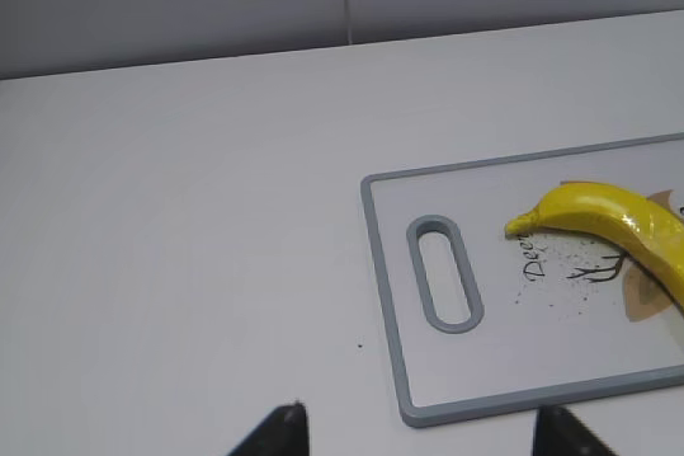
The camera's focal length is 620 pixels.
Input: Suppose the image is cut in two down the middle and only the left piece is saved. Is the part of the cutting board located at (546,318) in the saved piece?
Output: no
Input: If someone blew on the cutting board located at (546,318) from the side facing away from the middle of the photo, which way would it drift in the image, right or left?
Output: left
Input: Stitching this image onto the right end of a panorama, would the banana sit nearer the stitch line than the far edge?
Output: no
